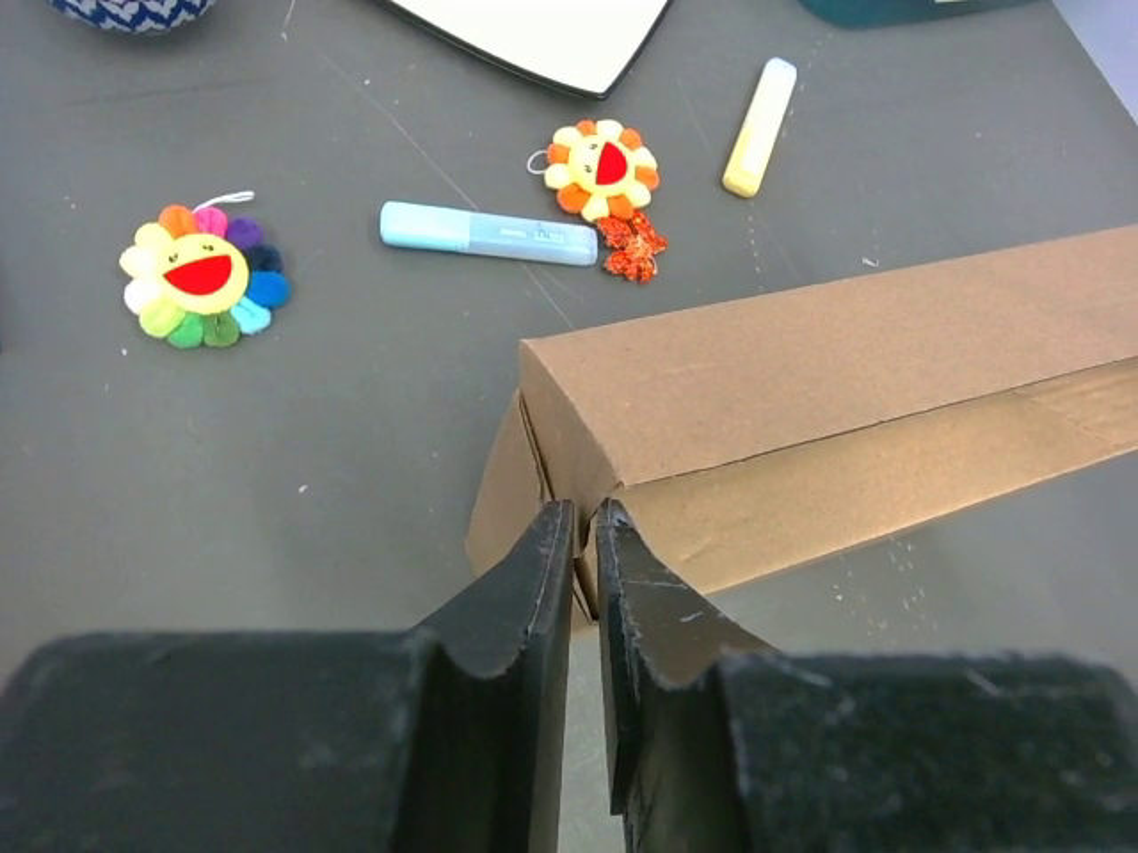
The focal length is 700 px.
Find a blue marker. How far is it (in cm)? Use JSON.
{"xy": [413, 226], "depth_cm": 36.3}
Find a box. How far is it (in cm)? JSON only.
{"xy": [779, 430], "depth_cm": 15.4}
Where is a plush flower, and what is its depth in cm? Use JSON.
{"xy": [207, 285], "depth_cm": 32.8}
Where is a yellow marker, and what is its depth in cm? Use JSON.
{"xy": [753, 150], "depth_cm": 44.2}
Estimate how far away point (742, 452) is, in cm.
14.7
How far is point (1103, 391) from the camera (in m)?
0.217
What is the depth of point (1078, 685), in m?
0.033
